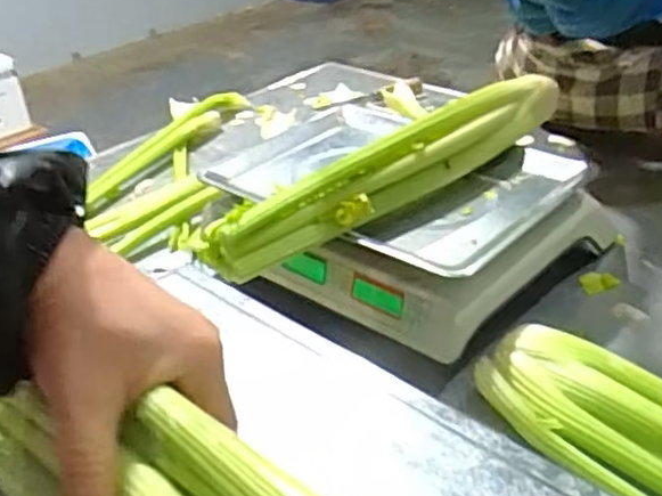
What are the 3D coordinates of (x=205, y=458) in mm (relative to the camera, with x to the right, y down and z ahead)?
(-44, 73, 265)

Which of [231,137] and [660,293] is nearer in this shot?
[660,293]

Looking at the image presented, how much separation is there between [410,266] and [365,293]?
62 millimetres

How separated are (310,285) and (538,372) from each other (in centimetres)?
22.8

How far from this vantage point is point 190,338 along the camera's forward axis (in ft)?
1.030

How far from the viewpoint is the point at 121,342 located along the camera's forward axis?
0.981 ft

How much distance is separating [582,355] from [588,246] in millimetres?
219

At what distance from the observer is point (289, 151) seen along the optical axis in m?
0.854

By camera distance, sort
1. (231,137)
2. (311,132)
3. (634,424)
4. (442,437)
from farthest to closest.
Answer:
(231,137) > (311,132) > (634,424) > (442,437)

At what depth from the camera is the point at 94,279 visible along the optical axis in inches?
11.99

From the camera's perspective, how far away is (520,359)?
1.962ft

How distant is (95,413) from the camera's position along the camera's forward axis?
0.949 ft

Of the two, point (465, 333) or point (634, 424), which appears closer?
point (634, 424)

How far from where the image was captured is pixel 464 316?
2.023 feet

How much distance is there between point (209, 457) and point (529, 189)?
1.771ft

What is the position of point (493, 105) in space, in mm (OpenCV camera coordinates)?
(162, -142, 764)

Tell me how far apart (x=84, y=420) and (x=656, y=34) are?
2.763 feet

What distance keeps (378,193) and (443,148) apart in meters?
0.087

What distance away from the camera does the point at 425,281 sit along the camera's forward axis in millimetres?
627

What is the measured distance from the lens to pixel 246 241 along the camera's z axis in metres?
0.611

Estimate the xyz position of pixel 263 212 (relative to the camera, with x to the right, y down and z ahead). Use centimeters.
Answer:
(-5.4, -2.8, 61.6)

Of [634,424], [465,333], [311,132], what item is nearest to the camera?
[634,424]

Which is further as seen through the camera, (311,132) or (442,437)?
(311,132)
